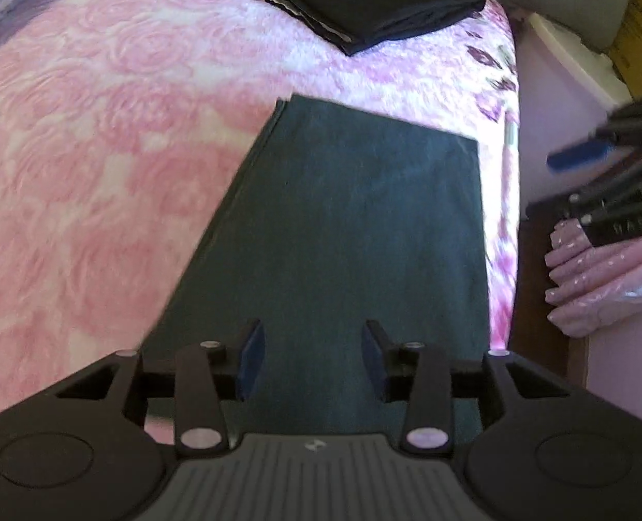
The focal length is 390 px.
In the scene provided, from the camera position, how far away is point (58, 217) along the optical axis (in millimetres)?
290

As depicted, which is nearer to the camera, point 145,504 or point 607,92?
point 145,504

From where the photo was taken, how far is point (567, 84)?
1.910 feet

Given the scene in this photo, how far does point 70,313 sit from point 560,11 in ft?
2.991

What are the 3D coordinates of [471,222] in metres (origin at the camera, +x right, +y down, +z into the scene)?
(0.127, -0.032, 0.309)

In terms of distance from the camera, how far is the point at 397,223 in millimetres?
295

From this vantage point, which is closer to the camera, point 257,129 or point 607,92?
point 257,129

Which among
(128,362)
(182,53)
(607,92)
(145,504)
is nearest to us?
(145,504)

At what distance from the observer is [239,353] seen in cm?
11.2

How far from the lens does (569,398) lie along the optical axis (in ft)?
0.213

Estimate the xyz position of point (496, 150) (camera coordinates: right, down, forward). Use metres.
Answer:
(0.208, -0.129, 0.413)

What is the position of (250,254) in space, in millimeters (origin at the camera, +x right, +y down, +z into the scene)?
(-47, -4, 257)

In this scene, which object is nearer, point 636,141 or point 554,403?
point 554,403

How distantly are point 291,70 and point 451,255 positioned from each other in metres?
0.278

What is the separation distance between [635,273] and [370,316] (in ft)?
2.239

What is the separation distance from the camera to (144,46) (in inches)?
15.24

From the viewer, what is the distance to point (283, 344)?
0.780ft

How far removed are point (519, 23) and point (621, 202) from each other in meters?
0.679

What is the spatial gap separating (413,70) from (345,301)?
341 millimetres

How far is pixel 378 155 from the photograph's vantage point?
319 mm

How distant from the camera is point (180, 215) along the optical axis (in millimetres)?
315

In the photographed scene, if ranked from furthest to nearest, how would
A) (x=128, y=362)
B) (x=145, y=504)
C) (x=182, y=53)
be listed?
(x=182, y=53), (x=128, y=362), (x=145, y=504)

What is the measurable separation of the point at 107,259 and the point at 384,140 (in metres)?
0.259
